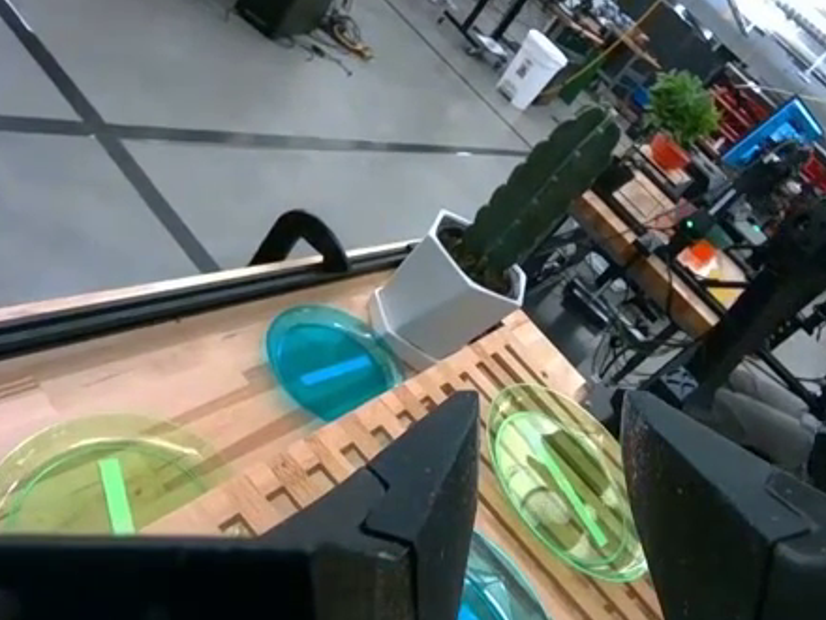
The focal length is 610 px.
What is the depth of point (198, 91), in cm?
259.3
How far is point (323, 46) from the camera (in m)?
3.851
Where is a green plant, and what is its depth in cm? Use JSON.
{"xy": [684, 113], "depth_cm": 183.5}
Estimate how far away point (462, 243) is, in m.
0.696
